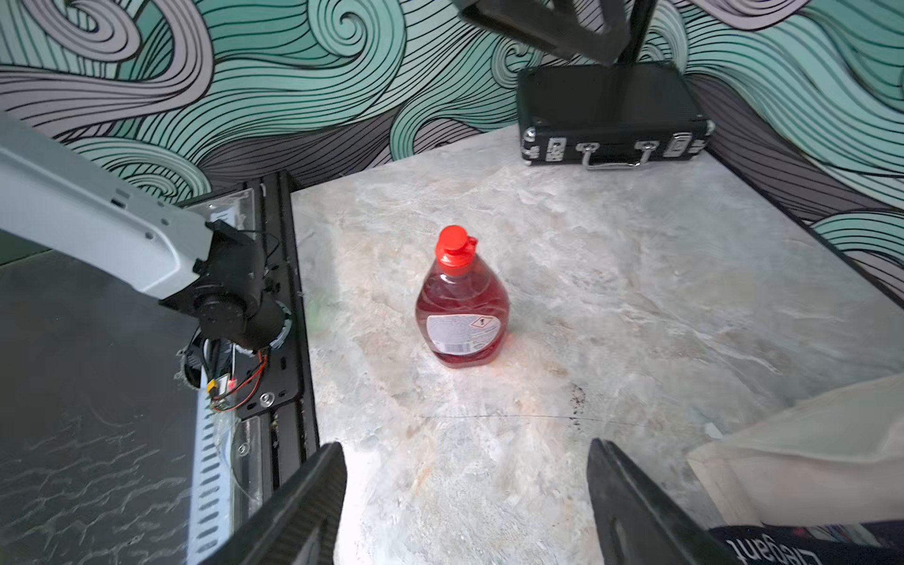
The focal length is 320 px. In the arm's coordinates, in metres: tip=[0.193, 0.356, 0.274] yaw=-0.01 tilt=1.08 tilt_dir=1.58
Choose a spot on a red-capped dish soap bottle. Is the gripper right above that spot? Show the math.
Red-capped dish soap bottle: at (463, 301)
Going straight down, the gripper lands at: (469, 503)
Offset right in the image: about -0.003 m
Offset up in the image: about 0.120 m
Image right, in the arm's axes = (cos(yaw), sin(yaw)) = (cos(-0.01), sin(-0.01)) = (1.000, -0.010)
Image up, in the arm's axes = (-sin(yaw), cos(yaw)) = (0.010, 1.000)
Move = offset right * image right + offset up * image up = -0.003 * (1.000, -0.010) + 0.120 * (0.010, 1.000) = (-0.002, 0.120) m
Target = tip + move = (0.193, 0.356) + (-0.002, 0.120) = (0.191, 0.476) m
Distance to move = sqrt((-0.002)^2 + 0.120^2) = 0.120 m
Lined up (within 0.02 m)? 0.120 >= 0.02, so no
